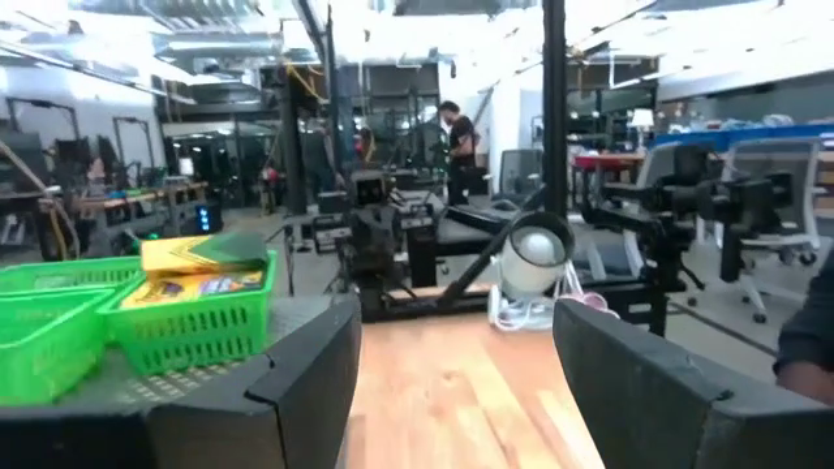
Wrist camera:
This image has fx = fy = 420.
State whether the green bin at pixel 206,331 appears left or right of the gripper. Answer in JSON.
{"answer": "left"}
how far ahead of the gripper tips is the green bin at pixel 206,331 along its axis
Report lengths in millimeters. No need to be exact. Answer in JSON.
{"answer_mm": 172}
